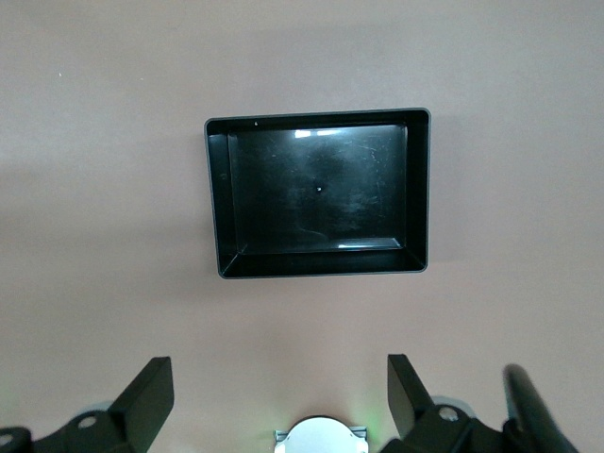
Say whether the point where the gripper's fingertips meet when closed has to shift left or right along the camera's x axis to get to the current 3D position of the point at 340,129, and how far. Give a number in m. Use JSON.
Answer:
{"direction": "right", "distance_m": 0.070}

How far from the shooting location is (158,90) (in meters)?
0.61

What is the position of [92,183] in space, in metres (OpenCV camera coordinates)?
(-0.379, -0.079, 0.647)

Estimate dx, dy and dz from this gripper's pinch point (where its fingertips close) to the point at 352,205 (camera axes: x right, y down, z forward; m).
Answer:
(0.094, -0.099, 0.473)

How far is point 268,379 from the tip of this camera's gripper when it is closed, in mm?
608

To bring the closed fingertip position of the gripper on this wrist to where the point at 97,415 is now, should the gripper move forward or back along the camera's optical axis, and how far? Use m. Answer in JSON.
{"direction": "back", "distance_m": 0.057}

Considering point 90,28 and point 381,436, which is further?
point 381,436

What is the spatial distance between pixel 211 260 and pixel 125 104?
0.31 metres

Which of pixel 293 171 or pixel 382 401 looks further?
pixel 382 401

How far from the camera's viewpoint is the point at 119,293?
2.266 ft

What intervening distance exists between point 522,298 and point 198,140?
645 mm

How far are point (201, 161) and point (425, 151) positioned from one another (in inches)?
14.56

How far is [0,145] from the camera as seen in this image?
0.64m

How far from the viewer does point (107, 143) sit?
0.63 m

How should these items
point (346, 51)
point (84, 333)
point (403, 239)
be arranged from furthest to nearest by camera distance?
point (84, 333) > point (403, 239) > point (346, 51)

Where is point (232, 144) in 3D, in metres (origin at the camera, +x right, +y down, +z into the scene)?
(-0.122, -0.141, 0.620)

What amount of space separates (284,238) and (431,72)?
0.37 m

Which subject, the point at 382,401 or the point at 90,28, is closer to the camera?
the point at 90,28

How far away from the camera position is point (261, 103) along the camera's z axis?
60.9 centimetres

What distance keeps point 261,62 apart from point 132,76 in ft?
0.72

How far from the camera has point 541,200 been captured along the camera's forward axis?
62.3cm

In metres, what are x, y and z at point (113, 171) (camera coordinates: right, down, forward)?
(-0.337, -0.100, 0.641)

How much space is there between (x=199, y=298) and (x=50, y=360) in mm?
344

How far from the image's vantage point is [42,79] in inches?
24.05

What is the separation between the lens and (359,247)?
650 millimetres

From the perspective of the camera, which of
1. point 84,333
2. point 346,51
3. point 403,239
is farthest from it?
point 84,333

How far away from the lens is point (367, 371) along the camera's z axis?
70.7cm
